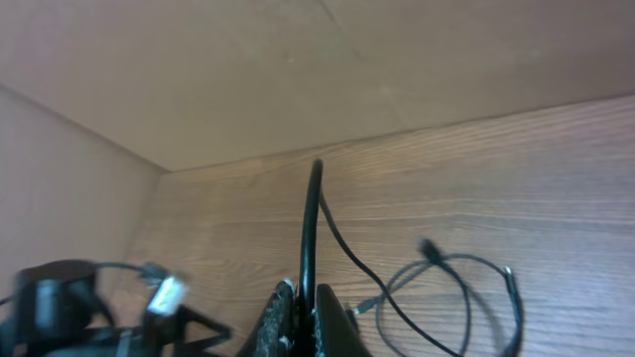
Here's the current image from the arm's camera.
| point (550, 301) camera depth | 366 mm |
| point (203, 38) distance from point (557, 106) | 506 mm |
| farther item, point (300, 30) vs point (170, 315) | point (300, 30) |
